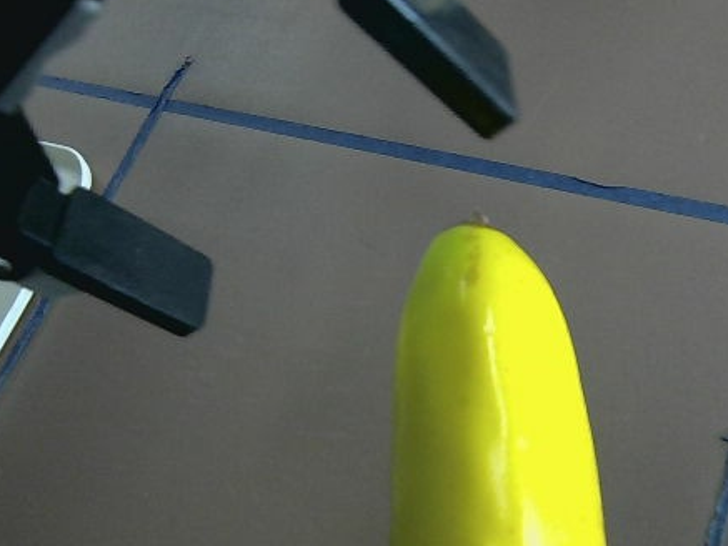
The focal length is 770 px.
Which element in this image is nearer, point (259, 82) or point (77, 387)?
point (77, 387)

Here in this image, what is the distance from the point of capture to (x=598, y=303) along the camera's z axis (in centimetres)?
37.6

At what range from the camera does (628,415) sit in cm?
34.8

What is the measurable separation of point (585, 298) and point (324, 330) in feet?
0.458

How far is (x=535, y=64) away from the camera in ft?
1.482

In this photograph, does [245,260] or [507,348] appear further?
[245,260]

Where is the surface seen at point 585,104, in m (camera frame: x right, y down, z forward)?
(0.125, -0.095, 0.429)

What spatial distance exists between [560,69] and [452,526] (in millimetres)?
373

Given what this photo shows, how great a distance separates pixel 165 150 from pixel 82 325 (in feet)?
0.412

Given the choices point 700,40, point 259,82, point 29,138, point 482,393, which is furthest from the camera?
point 259,82

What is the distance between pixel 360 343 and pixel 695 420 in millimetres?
170

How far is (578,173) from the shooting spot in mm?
411

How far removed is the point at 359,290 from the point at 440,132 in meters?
0.108

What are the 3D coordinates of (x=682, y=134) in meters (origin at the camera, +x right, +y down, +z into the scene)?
(0.169, -0.074, 0.402)

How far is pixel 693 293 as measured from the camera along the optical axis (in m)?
0.363

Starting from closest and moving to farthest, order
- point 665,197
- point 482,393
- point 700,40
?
point 482,393
point 665,197
point 700,40

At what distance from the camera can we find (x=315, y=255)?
1.451 feet

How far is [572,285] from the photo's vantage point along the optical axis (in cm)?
38.4

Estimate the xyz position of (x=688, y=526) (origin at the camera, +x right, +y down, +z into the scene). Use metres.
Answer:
(0.139, 0.109, 0.320)

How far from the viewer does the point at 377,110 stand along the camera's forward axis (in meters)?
0.475

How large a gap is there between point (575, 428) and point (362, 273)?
295 mm

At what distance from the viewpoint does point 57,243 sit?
7.32 inches

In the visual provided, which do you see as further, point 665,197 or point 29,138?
point 665,197
